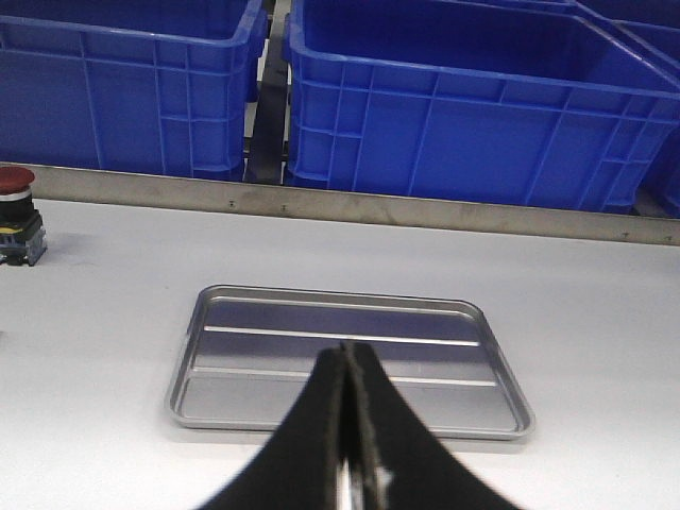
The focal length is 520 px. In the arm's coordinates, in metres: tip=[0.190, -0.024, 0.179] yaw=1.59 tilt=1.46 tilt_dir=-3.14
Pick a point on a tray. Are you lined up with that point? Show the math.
Tray: at (287, 349)
Where the gripper would land if lowered straight down: below the image
Offset right in the image ≈ -0.028 m
Offset up in the image ≈ 0.222 m
Image right, in the arm's axes = (cos(yaw), sin(yaw)) = (cos(1.59), sin(1.59)) = (-0.019, 1.000)
Image up, in the arm's axes = (-sin(yaw), cos(yaw)) = (-1.000, -0.019)
Move = offset right × image right + offset up × image up = -0.028 × (-0.019, 1.000) + 0.222 × (-1.000, -0.019) = (-0.221, -0.032) m
Target = tip + move = (0.190, -0.024) + (-0.221, -0.032) = (-0.031, -0.056) m
Distance to move = √((-0.221)² + (-0.032)²) = 0.223 m
Lined up (within 0.02 m)? 0.223 ≥ 0.02, so no
